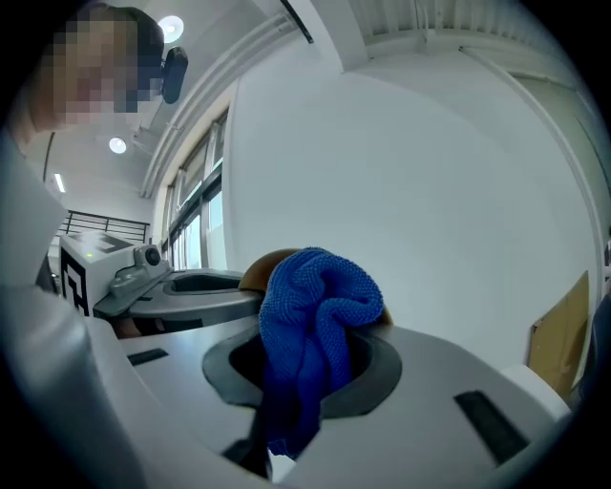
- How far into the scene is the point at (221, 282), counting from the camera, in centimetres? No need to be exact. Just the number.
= 14
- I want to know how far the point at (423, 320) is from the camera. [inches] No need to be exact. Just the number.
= 15
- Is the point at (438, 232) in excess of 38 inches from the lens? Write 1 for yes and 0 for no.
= 0
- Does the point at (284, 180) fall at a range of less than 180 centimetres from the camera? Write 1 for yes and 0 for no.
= 1
